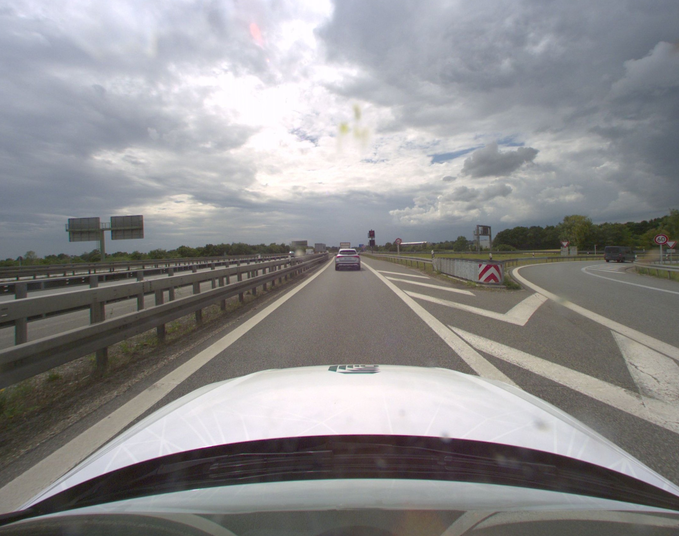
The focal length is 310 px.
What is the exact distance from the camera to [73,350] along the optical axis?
11.6 feet

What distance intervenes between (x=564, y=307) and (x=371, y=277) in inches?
389

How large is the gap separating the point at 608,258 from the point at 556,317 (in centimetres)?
4944

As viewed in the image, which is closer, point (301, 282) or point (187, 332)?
point (187, 332)

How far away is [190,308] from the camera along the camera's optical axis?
19.6ft

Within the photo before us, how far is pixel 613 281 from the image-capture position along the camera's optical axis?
15.0m

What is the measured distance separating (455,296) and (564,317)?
3265mm

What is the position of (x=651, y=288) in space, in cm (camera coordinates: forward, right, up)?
(1224, 1281, -84)

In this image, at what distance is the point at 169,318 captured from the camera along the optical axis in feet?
17.5

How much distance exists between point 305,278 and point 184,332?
37.8ft

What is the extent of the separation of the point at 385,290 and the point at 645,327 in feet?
22.8

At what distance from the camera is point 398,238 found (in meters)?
37.3

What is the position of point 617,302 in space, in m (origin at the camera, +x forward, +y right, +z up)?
(8.66, 8.02, -0.98)

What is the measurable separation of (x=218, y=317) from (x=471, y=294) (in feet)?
25.2

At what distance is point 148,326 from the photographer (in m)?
4.73

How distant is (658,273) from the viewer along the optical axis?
69.6 feet

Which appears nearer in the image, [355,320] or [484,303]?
[355,320]

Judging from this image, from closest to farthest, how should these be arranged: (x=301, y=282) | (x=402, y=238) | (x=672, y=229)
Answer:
(x=301, y=282), (x=402, y=238), (x=672, y=229)

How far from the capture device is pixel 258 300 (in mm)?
10064

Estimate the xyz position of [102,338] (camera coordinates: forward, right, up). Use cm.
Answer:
(398, -293, -85)

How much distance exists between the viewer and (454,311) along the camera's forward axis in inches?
294

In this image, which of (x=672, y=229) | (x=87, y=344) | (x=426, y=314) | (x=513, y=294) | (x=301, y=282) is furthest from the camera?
(x=672, y=229)

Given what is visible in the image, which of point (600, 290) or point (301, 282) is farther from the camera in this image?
point (301, 282)
